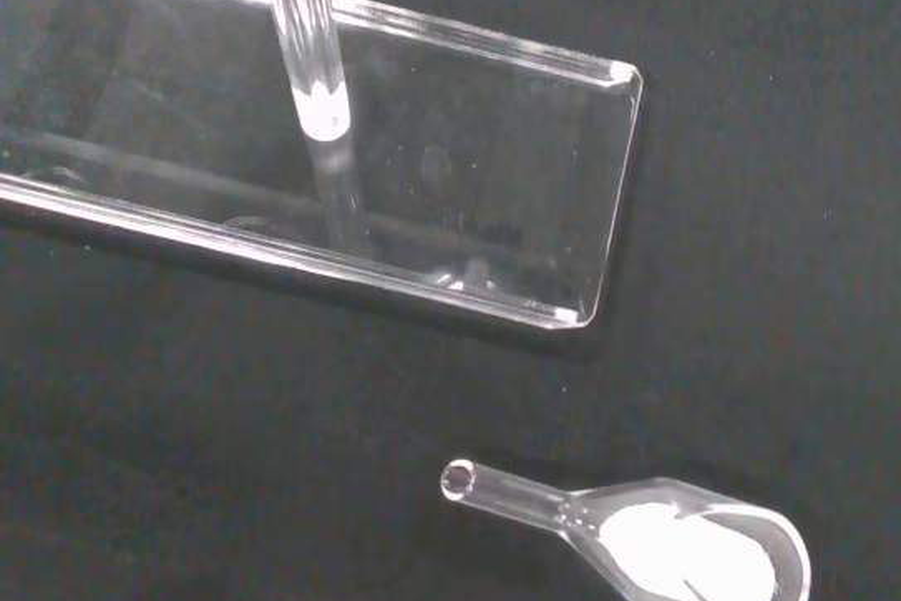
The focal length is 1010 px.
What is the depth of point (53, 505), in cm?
28.5
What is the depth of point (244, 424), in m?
0.298
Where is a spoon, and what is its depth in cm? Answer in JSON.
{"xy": [681, 553], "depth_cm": 28.9}
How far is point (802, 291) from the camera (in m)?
0.332
